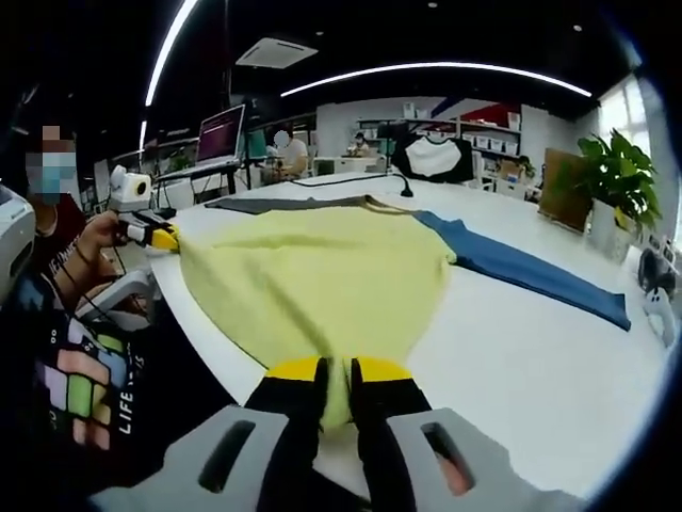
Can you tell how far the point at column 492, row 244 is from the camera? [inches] The depth is 11.4 in.
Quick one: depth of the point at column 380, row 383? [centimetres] I'd say 8.1 cm.
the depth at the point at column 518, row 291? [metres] I'd say 0.185 m.
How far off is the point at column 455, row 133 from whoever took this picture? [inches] Close to 156.7 in.
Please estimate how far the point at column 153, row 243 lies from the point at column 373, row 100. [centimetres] The distance is about 636.0 cm.
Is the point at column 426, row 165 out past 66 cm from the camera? Yes
